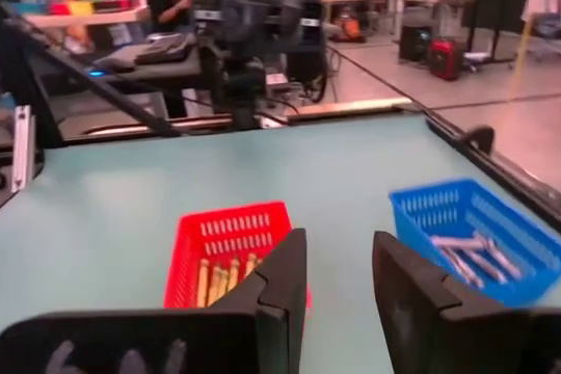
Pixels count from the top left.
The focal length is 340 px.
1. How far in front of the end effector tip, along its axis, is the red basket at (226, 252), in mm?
233 mm
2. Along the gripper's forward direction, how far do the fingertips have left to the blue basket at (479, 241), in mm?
244 mm
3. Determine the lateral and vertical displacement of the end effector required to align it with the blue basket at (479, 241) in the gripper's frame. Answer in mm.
Right by 184 mm / down by 136 mm
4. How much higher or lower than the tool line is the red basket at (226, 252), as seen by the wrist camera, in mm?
Down by 145 mm
